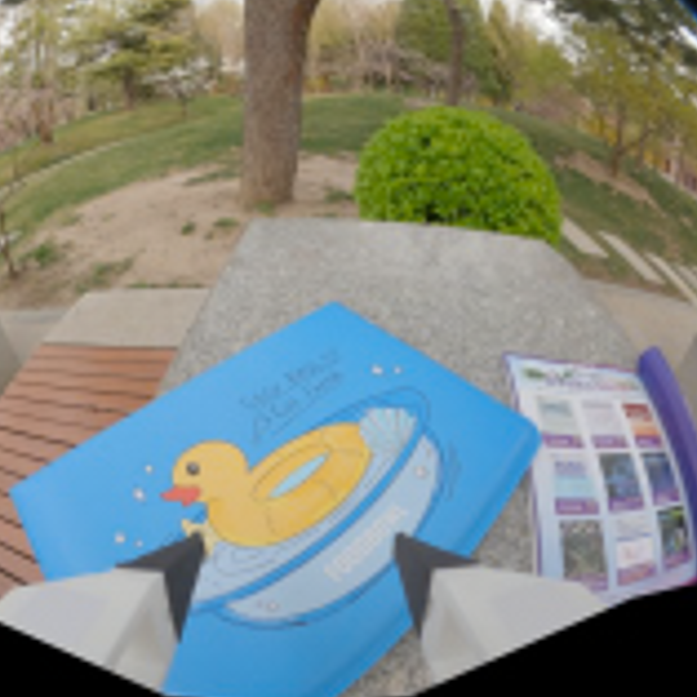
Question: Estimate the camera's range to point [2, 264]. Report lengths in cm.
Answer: It's about 232.1 cm away.

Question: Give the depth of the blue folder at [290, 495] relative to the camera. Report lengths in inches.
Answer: Its depth is about 8.6 in.

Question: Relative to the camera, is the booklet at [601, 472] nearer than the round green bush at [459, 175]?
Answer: yes

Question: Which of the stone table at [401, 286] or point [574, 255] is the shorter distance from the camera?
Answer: The nearer one is the stone table at [401, 286].

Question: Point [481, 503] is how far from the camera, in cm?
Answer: Somewhere near 22.9 cm.

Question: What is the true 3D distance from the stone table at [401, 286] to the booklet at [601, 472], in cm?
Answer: It's about 32.9 cm.

